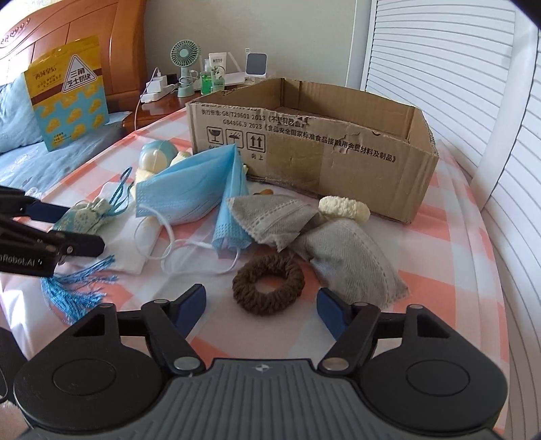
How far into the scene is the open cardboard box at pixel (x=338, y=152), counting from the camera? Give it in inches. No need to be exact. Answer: Close to 8 inches.
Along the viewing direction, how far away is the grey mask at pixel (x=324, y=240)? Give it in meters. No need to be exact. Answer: The depth is 0.17 meters.
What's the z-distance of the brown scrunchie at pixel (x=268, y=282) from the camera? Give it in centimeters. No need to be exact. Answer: That's 17 centimeters.
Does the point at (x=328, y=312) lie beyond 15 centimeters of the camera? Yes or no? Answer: No
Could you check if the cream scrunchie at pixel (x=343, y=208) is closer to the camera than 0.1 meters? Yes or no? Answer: No
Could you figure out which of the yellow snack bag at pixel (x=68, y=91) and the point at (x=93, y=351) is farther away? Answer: The yellow snack bag at pixel (x=68, y=91) lies farther out.
